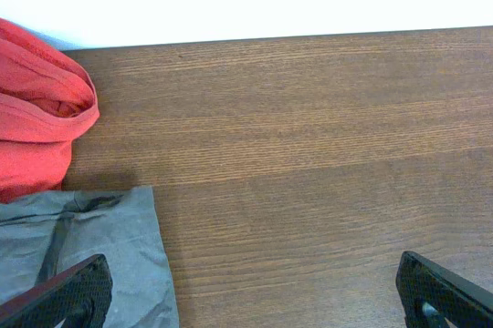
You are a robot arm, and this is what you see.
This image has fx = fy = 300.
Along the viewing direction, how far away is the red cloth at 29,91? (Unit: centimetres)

25.6 centimeters

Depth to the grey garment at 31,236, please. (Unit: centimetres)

23.5 centimeters

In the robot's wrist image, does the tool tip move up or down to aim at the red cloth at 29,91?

up

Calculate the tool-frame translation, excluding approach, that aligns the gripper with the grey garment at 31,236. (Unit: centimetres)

left 17.9 centimeters, then down 8.3 centimeters

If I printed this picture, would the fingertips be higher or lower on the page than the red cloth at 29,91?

lower

